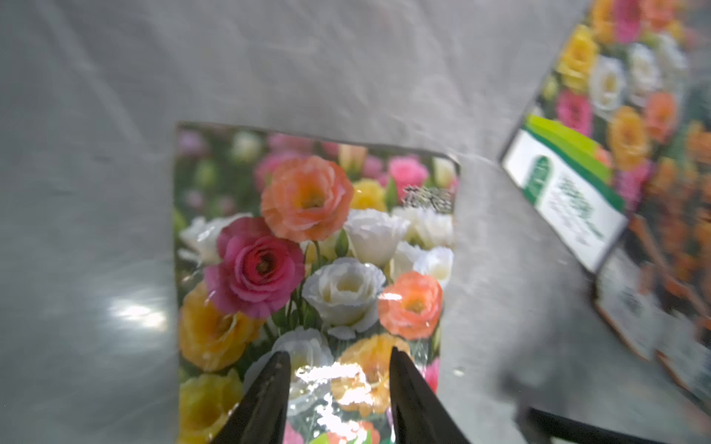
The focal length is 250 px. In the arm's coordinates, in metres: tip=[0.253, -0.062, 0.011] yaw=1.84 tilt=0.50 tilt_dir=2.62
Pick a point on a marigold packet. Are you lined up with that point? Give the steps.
Marigold packet: at (314, 227)
Spot straight below the gripper: (342, 360)
Gap right in the image ≈ -0.009 m
Gap up in the image ≈ 0.049 m
Image right, in the arm's axes = (cos(yaw), sin(yaw)) = (cos(1.84), sin(1.84)) = (-0.266, 0.964)
Image up, in the arm's axes = (-sin(yaw), cos(yaw)) = (-0.964, -0.266)
Move = gap right · image right + gap up · image up = -0.009 · (-0.266, 0.964) + 0.049 · (-0.964, -0.266) = (-0.045, -0.022) m
New position = tip + move = (0.253, -0.062) + (-0.045, -0.022) = (0.208, -0.084) m
Length of the move = √((-0.045)² + (-0.022)²) = 0.050 m
Lined up (within 0.02 m)? 0.050 ≥ 0.02, so no
